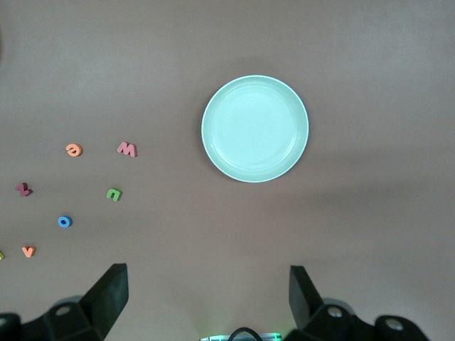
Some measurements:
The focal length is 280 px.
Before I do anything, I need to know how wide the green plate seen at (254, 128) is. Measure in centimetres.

19.9 centimetres

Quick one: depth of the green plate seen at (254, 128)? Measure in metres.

0.531 metres

